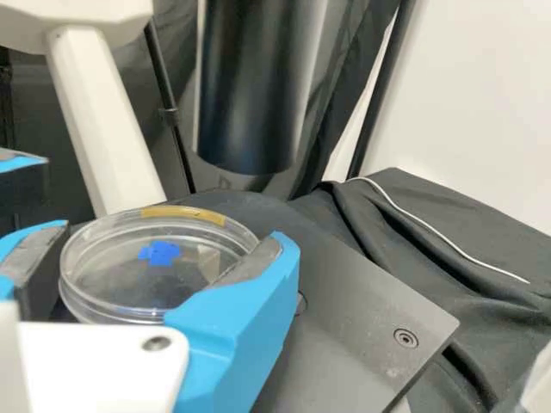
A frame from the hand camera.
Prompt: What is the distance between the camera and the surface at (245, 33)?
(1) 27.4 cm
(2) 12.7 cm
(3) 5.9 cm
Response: 2

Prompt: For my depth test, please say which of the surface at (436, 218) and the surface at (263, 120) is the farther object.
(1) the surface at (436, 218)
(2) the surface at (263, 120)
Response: 1

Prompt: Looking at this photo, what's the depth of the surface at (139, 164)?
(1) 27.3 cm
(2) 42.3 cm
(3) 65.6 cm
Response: 1

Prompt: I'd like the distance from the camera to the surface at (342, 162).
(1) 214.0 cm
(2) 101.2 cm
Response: 2

